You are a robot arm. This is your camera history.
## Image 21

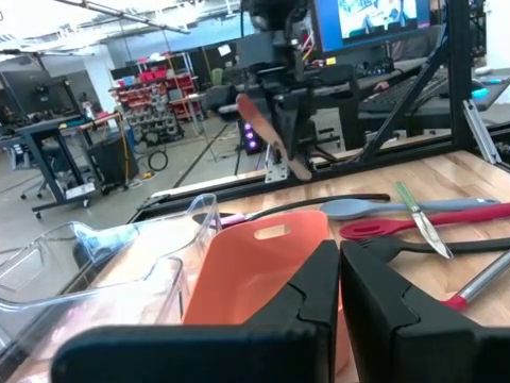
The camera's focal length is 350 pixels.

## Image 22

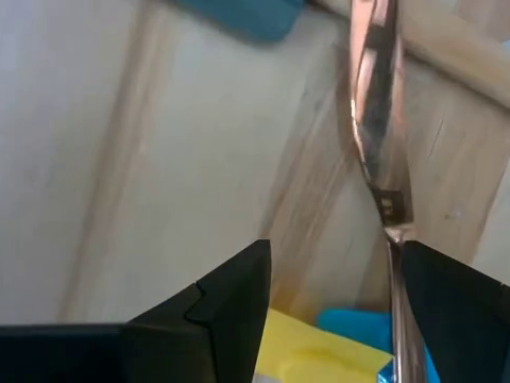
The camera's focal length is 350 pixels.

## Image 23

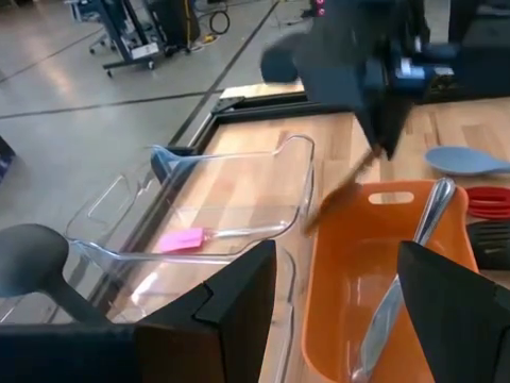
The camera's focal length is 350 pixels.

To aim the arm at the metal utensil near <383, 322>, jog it 0.057 m to the right and 0.156 m down.
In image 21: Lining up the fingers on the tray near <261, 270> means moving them 0.068 m to the left and 0.178 m down.
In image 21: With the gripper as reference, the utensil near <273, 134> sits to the left.
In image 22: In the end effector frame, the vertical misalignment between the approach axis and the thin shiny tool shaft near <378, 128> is 0.036 m up.
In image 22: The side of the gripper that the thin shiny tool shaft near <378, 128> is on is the right.
